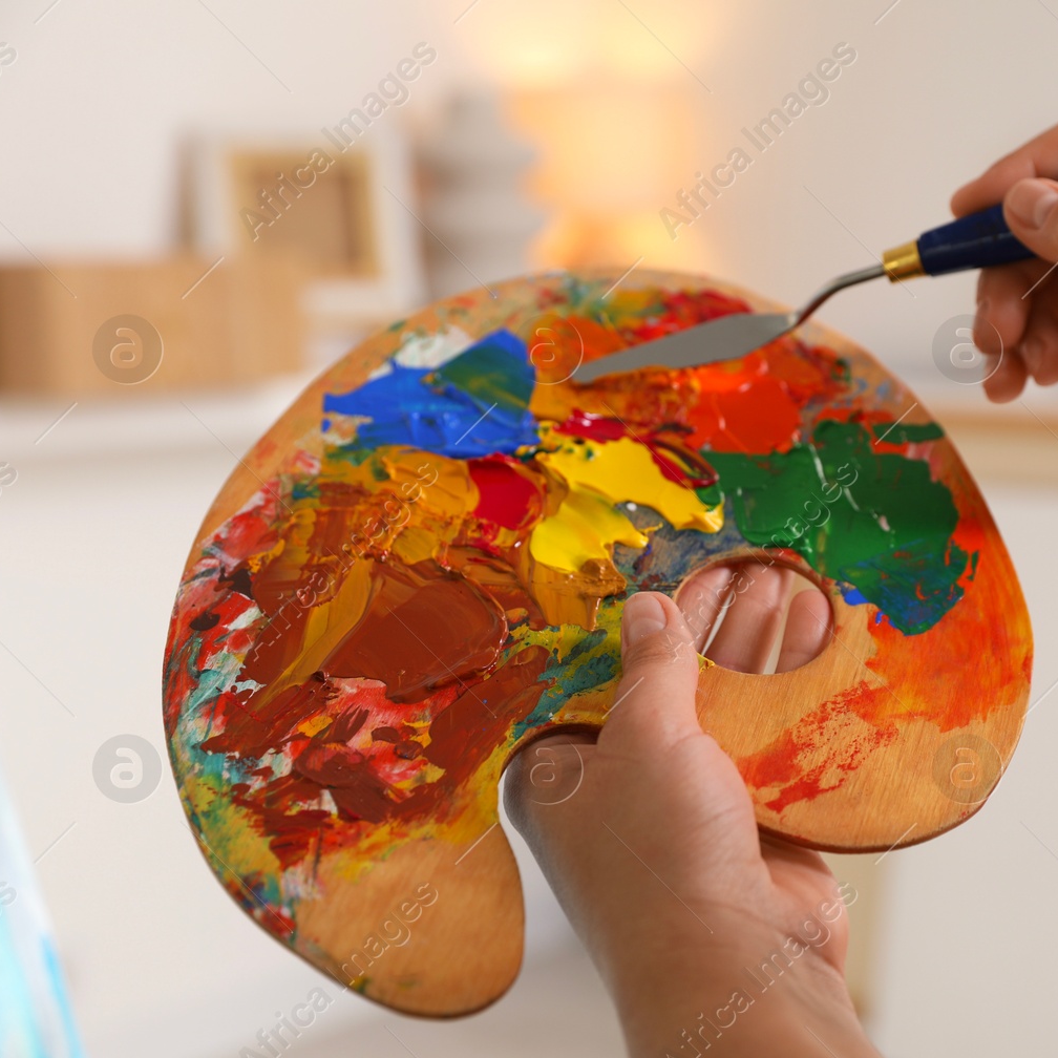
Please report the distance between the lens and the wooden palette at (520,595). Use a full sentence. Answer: The estimated depth of the wooden palette at (520,595) from the camera is 517 mm.
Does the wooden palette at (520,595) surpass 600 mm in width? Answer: no
